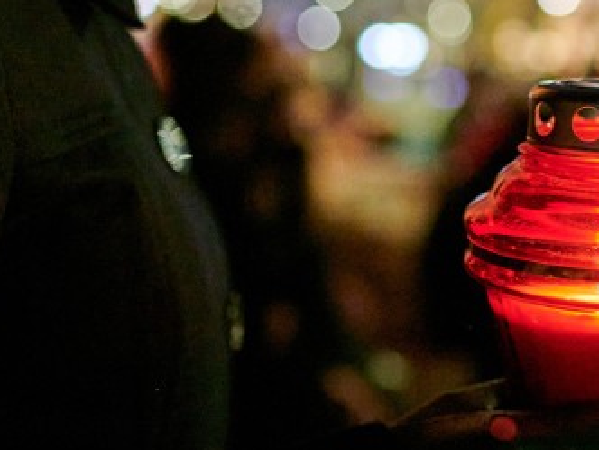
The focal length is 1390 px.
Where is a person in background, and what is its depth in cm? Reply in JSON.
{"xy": [266, 234], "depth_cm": 204.6}
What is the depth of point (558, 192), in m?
0.620
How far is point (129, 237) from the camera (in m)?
0.703
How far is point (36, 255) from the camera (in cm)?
67.4
